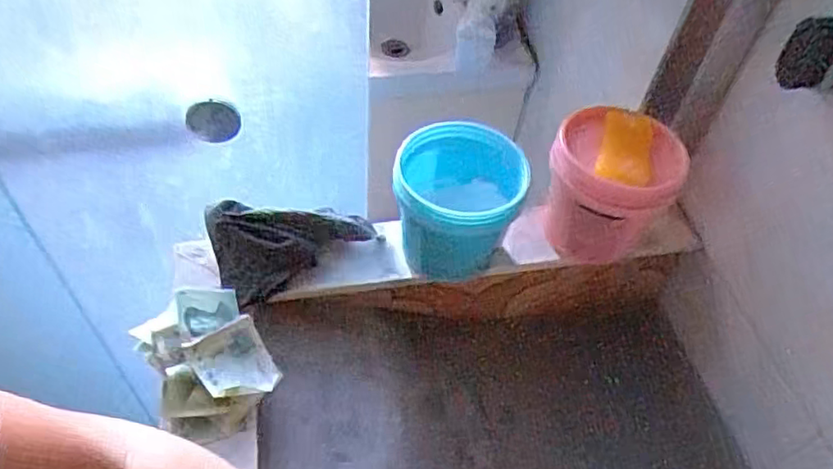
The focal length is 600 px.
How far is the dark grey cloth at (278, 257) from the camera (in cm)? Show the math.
Edges: (207, 234), (377, 234)
Actual size ≈ 16.8 cm
Size in pixels = 377 - 207 = 170 px
Depth = focal length × actual size / size in pixels = 600 × 16.8 / 170 = 59.3 cm
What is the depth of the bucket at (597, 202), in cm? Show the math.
Edges: (604, 106), (604, 263)
Actual size ≈ 16.1 cm
Size in pixels = 263 - 106 = 157 px
Depth = focal length × actual size / size in pixels = 600 × 16.1 / 157 = 61.5 cm
